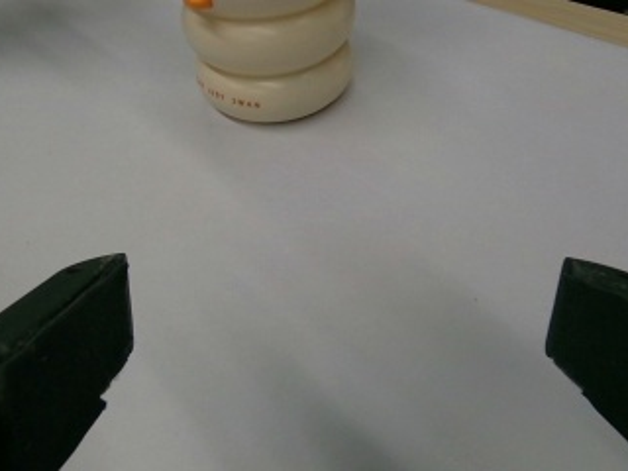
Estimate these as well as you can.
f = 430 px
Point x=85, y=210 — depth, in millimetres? 231 millimetres from the camera.
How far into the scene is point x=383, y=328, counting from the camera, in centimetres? Somewhere near 18.1 centimetres.
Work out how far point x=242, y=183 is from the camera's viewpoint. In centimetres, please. It's about 23.8 centimetres away.
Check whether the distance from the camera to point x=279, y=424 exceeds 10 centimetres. yes
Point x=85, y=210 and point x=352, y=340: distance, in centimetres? It's about 16.3 centimetres.
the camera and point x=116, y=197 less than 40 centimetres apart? yes
